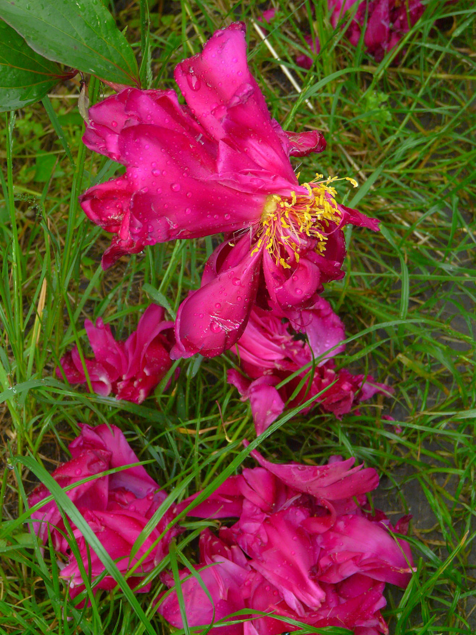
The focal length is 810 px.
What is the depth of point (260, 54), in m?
0.522
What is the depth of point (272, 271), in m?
0.353
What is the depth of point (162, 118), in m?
0.326
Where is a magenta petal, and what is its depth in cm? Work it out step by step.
Location: (231, 99)
Endpoints: (204, 47), (291, 183)
Apparent span = sqrt((291 - 204)^2 + (183 - 47)^2) = 161 px
Physical span: about 6.7 cm
Distance = focal length * physical span / apparent span = 810 * 6.7 / 161 = 33.7 cm
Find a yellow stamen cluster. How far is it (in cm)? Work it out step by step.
Location: (299, 220)
Endpoints: (253, 252), (350, 178)
Apparent span = sqrt((350 - 253)^2 + (252 - 178)^2) = 122 px
Physical span: about 5.3 cm
Distance = focal length * physical span / apparent span = 810 * 5.3 / 122 = 35.2 cm
